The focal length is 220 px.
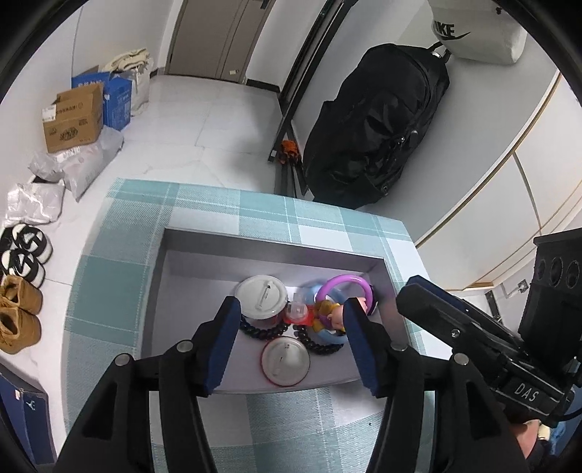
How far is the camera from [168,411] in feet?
0.14

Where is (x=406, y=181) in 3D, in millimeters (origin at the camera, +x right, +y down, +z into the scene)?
(268, -153, 452)

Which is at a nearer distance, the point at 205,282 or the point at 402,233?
the point at 205,282

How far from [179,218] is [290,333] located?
0.506 ft

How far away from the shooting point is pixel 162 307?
0.464 ft

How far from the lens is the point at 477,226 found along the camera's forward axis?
409 millimetres

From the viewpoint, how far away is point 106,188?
628 mm

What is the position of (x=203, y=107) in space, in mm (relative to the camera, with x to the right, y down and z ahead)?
(-597, -966, 1231)

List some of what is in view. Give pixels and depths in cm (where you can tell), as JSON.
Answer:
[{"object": "grey open box", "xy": [272, 243], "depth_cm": 15.5}, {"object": "black backpack", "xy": [378, 119], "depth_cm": 34.5}, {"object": "purple ring", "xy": [345, 279]}, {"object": "teal plaid tablecloth", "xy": [203, 203], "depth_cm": 23.0}]

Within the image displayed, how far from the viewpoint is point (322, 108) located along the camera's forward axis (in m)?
0.54

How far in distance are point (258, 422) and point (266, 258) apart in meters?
0.13

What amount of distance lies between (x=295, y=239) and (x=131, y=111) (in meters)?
1.37

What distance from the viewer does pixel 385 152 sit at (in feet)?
1.27

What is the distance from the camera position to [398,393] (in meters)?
0.05

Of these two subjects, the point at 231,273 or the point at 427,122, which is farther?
the point at 427,122

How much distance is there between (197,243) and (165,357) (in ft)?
0.30

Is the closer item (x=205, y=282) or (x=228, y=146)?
(x=205, y=282)

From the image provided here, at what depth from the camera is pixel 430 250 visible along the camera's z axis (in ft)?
1.54
